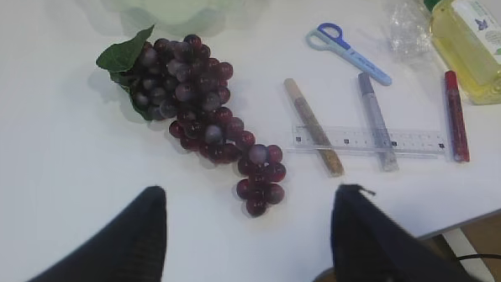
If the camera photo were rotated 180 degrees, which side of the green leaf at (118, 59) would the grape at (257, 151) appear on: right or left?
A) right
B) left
B) left
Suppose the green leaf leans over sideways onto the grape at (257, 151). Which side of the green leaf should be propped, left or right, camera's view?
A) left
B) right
B) right
